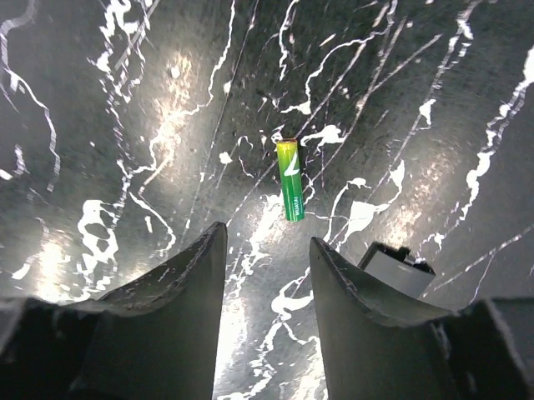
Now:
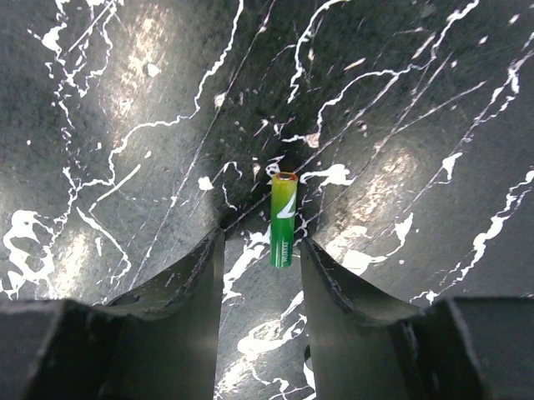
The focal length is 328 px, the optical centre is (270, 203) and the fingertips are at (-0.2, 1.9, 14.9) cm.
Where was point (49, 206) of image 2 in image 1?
[110, 194]
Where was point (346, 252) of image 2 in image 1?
[352, 204]
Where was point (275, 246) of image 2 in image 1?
[288, 202]
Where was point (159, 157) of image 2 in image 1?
[187, 141]
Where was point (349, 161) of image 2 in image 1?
[338, 121]
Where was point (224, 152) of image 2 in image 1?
[236, 129]
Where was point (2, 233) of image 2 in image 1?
[76, 221]
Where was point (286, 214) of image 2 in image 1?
[292, 171]
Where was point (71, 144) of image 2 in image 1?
[122, 141]
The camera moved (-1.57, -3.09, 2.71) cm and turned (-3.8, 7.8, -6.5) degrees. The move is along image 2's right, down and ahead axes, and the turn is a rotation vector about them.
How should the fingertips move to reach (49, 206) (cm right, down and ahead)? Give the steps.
Match in image 1: (110, 194)
Lens distortion: small
Corrected for the turn = (110, 194) rotated by (3.8, -7.8, 6.5) degrees = (53, 148)
Shift in y = 148 − 206 = -58 px
Pixels from centre = 148 − 203 = -55 px
Depth = (focal length × move down − pixels from centre × move ahead) ÷ shift = (328 × (-3.09) − (-55) × 2.71) ÷ (-58) = (-1013.52 − (-149.05)) ÷ (-58) = -864.47 ÷ (-58) = 14.9 cm
Right of the camera = (x − centre x) × depth ÷ focal length = (49 − 270) × 14.9 ÷ 328 = -10.0 cm
Down from the camera = (y − centre y) × depth ÷ focal length = (206 − 203) × 14.9 ÷ 328 = 0.1 cm
Offset = (right, down, depth) − fingertips = (-10.0, 0.1, 14.9) − (-0.2, 1.9, 14.9) = (-9.8, -1.8, 0.0) cm
Between the fingers? no
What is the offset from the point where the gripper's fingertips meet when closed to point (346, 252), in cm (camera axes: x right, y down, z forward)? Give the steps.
Match in image 1: (352, 204)
Lens distortion: small
Corrected for the turn = (352, 204) rotated by (3.8, -7.8, 6.5) degrees = (307, 189)
Shift in y = 189 − 252 = -63 px
Pixels from centre = 189 − 203 = -14 px
Depth = (focal length × move down − pixels from centre × move ahead) ÷ shift = (328 × (-3.09) − (-14) × 2.71) ÷ (-63) = (-1013.52 − (-37.94)) ÷ (-63) = -975.58 ÷ (-63) = 15.5 cm
Right of the camera = (x − centre x) × depth ÷ focal length = (346 − 270) × 15.5 ÷ 328 = 3.6 cm
Down from the camera = (y − centre y) × depth ÷ focal length = (252 − 203) × 15.5 ÷ 328 = 2.3 cm
Offset = (right, down, depth) − fingertips = (3.6, 2.3, 15.5) − (-0.2, 1.9, 14.9) = (3.8, 0.4, 0.6) cm
Between the fingers? maybe
